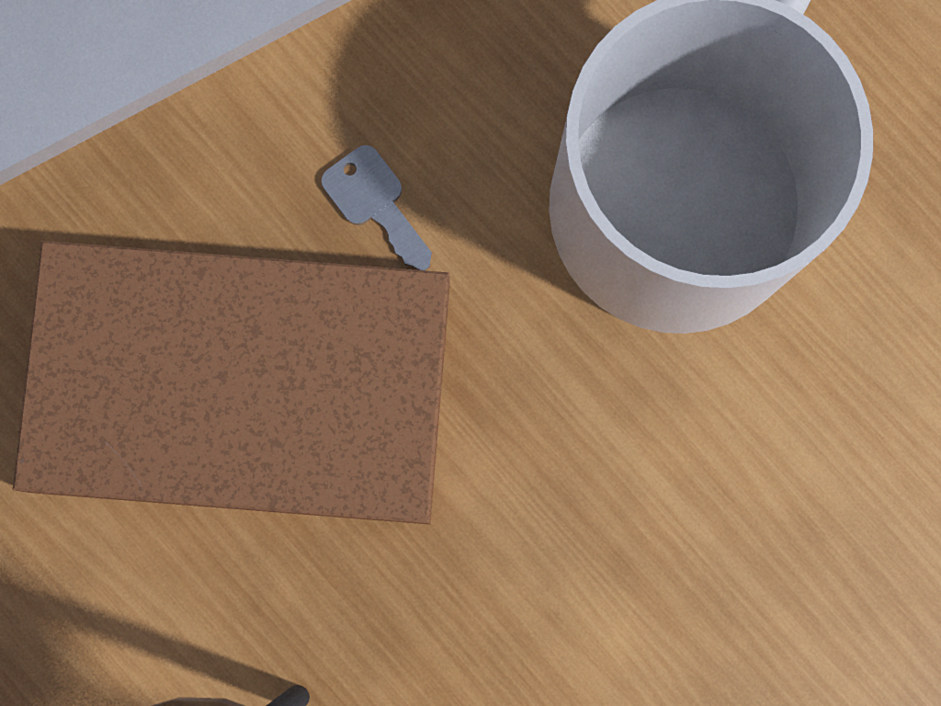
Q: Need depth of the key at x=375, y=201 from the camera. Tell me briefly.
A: Roughly 0.471 metres.
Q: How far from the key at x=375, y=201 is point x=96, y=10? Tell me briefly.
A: Approximately 0.101 metres.
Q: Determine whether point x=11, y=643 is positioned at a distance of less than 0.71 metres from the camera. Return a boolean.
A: true
